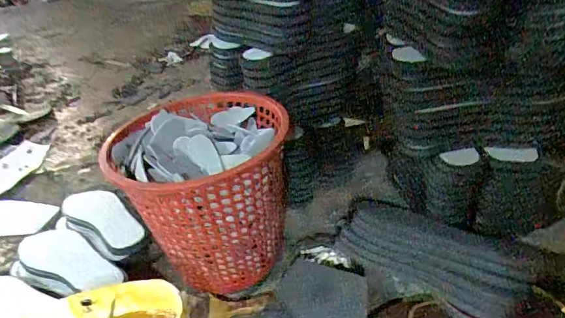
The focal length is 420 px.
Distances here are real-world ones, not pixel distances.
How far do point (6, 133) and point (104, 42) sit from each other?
824mm

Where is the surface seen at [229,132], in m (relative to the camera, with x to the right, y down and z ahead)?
(-0.072, -0.036, 0.572)

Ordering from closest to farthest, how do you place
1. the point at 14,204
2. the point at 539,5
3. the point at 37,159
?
the point at 539,5
the point at 14,204
the point at 37,159

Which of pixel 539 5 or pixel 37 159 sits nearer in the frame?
pixel 539 5

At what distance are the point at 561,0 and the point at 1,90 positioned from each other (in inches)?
62.59

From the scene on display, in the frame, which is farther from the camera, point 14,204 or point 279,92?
point 14,204

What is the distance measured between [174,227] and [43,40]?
175.5 cm

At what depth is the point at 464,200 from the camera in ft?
2.165

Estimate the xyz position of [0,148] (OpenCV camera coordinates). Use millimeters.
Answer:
(-723, -28, 1083)

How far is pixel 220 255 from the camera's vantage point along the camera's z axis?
0.594 m

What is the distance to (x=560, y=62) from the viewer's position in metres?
0.560

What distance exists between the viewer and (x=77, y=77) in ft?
4.924

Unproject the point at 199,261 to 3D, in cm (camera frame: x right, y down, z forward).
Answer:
(-11.8, 14.6, 60.1)

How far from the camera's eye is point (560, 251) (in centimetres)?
66.3

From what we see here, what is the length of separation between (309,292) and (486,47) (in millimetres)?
411

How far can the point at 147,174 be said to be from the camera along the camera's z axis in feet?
1.711

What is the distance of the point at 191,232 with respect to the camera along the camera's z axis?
0.557 m

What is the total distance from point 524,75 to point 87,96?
1247 mm

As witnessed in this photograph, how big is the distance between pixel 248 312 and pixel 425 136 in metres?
0.366

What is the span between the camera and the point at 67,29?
70.71 inches

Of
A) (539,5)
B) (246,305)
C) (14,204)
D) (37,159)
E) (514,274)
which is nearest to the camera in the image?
(539,5)

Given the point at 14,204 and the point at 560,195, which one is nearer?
the point at 560,195

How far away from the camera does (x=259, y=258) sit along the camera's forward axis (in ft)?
2.064
